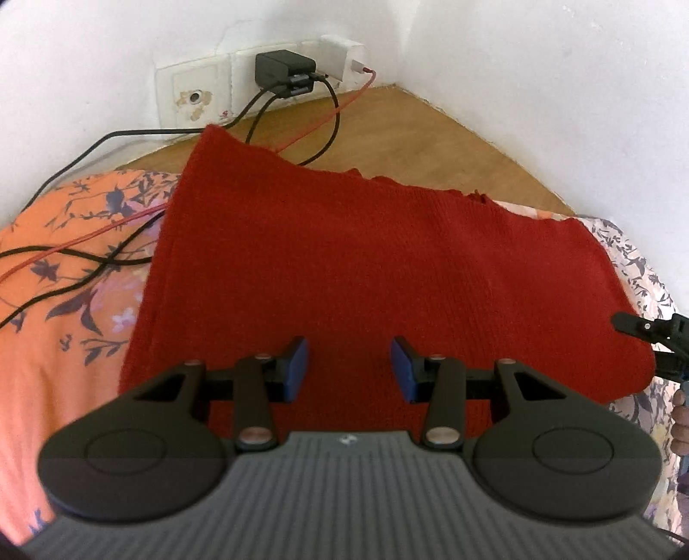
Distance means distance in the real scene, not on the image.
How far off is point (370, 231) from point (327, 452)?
193mm

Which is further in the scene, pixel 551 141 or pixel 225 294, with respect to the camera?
pixel 551 141

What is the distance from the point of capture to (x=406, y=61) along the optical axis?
19.20 inches

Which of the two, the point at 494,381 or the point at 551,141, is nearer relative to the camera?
the point at 494,381

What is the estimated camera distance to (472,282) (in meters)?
0.223

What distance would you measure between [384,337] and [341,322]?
27 millimetres

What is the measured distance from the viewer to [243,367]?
3.70 inches

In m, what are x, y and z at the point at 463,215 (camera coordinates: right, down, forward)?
(0.098, -0.049, 0.273)

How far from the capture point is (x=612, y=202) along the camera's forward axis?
36.5 cm

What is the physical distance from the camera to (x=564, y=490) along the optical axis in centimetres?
3.8

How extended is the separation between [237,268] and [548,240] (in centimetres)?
30.0

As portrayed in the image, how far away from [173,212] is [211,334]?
0.094 meters

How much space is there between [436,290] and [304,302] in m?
0.090

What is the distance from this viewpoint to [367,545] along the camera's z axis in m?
0.034

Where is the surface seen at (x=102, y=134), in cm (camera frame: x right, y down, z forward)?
(-25.7, -13.9, 23.3)

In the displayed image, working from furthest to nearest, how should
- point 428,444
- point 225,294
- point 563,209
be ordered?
point 563,209 → point 225,294 → point 428,444

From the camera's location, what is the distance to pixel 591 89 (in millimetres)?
305

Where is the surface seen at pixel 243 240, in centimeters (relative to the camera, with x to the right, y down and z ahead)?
(-7.2, -2.0, 20.4)

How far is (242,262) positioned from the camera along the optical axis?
192 millimetres

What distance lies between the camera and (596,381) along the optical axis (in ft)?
0.622

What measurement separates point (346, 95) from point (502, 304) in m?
0.404

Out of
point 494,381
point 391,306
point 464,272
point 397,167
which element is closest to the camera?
point 494,381
